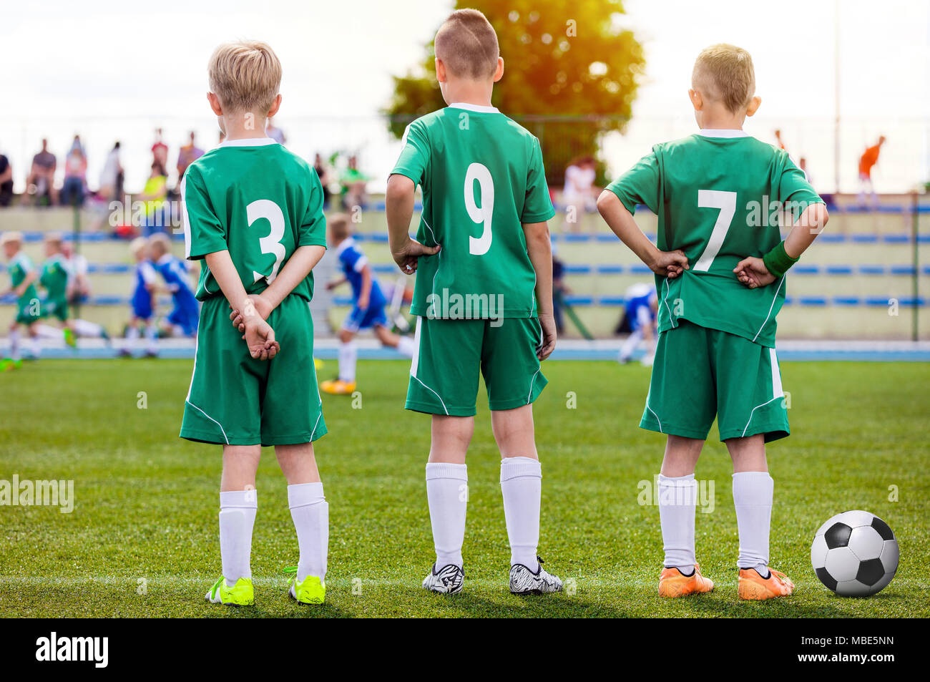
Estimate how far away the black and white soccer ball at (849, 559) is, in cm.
334.8
